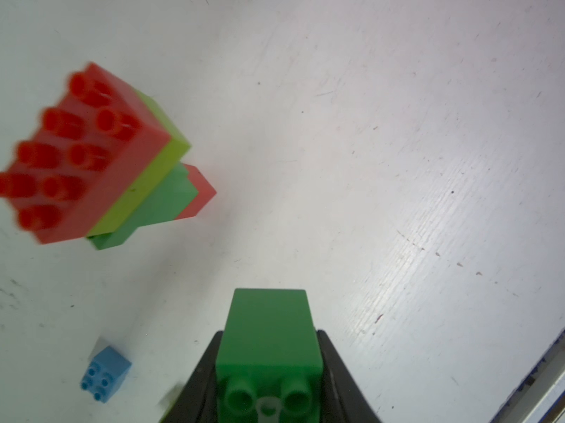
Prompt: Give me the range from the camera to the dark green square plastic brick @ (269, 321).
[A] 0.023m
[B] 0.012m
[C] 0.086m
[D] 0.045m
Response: [C] 0.086m

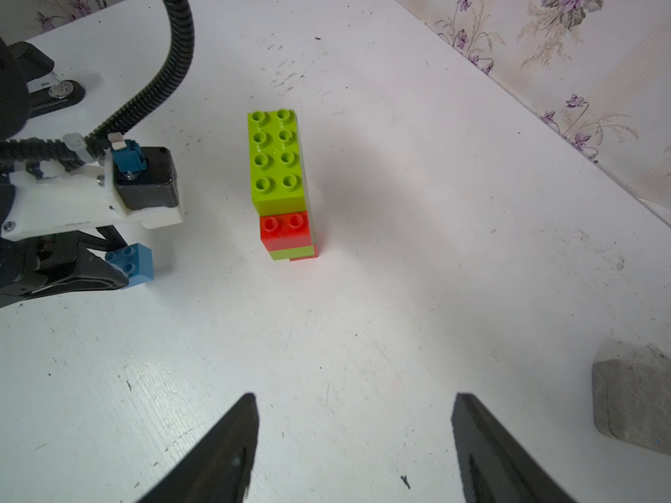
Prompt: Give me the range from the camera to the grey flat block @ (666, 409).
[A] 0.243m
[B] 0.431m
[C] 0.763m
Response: [A] 0.243m

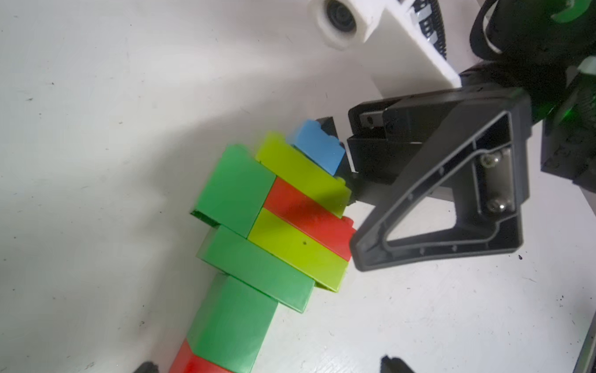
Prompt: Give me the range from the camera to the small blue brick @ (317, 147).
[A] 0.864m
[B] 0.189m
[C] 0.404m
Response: [B] 0.189m

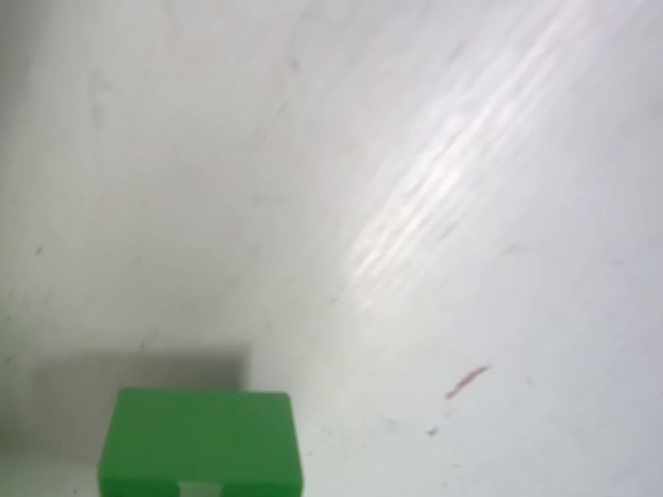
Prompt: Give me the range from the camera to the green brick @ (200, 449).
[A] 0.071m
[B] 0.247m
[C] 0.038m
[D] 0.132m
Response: [A] 0.071m

